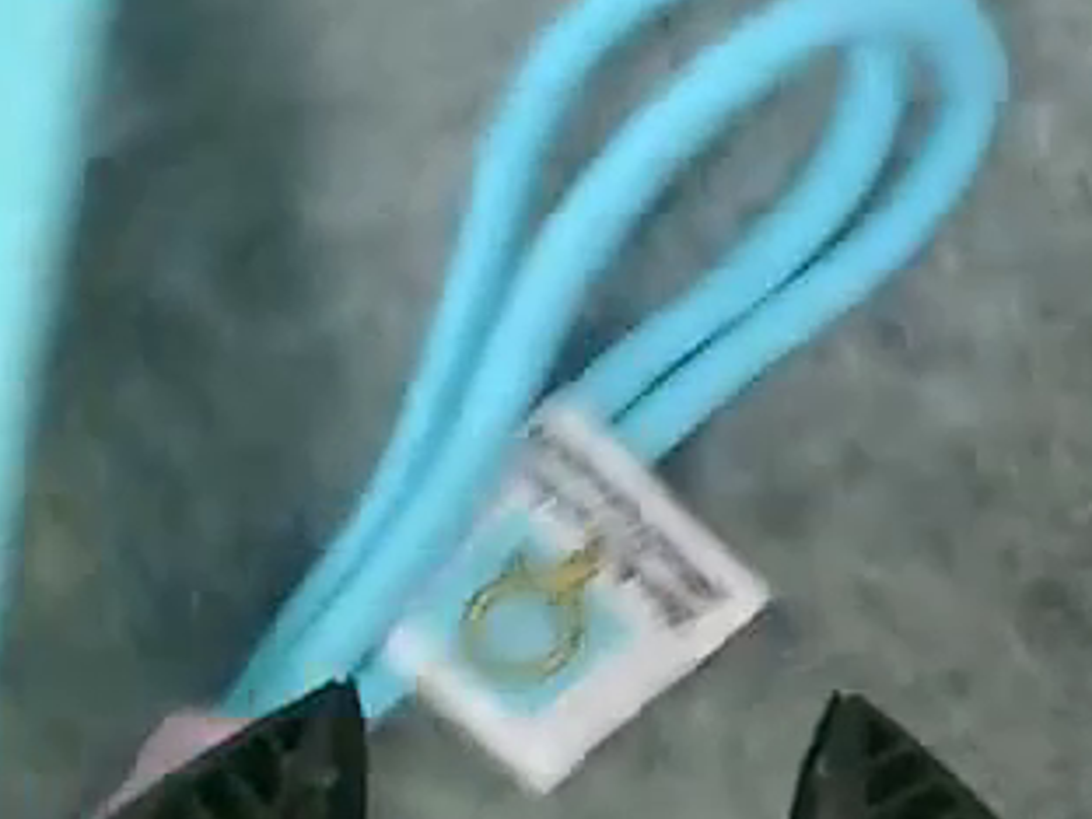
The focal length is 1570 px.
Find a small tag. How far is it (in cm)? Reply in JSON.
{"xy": [586, 596], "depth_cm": 15.7}
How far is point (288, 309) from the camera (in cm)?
16.4
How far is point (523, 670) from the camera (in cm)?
15.8
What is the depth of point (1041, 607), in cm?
16.8
